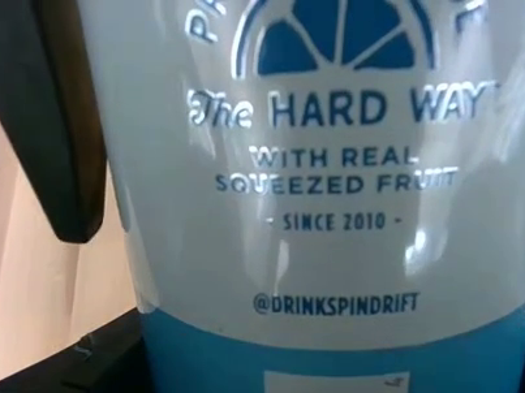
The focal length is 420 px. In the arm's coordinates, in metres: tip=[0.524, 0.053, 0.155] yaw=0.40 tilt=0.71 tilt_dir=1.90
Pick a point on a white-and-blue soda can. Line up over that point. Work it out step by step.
White-and-blue soda can: pixel (343, 220)
Where the gripper would land: (330, 304)
Offset right in the image ~ -0.009 m (as if seen from straight overhead; perspective puts the point's pixel right of the landing spot)
Offset up in the image ~ -0.003 m
Image right, in the arm's axes = (cos(yaw), sin(yaw)) = (cos(0.40), sin(0.40)) = (0.921, 0.389)
Image up, in the arm's axes = (-sin(yaw), cos(yaw)) = (-0.389, 0.921)
Move = offset right * image right + offset up * image up = -0.009 * (0.921, 0.389) + (-0.003) * (-0.389, 0.921) = (-0.007, -0.006) m
Goal = tip + move = (0.524, 0.053) + (-0.007, -0.006) = (0.517, 0.047) m
Distance to move = sqrt((-0.007)**2 + (-0.006)**2) = 0.009 m
Lined up already (within 0.02 m)? 0.009 < 0.02, so yes
